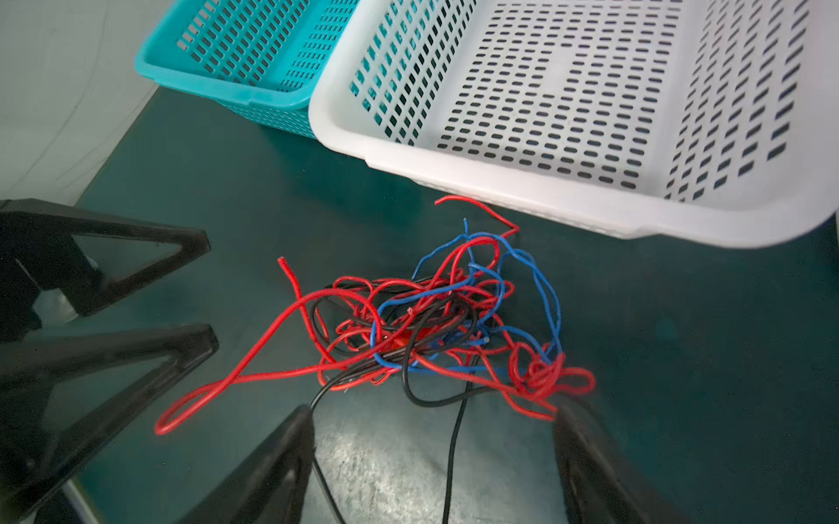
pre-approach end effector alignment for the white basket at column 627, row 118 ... 16.1 centimetres right; 7.1 centimetres up
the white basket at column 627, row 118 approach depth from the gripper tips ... 19.8 centimetres
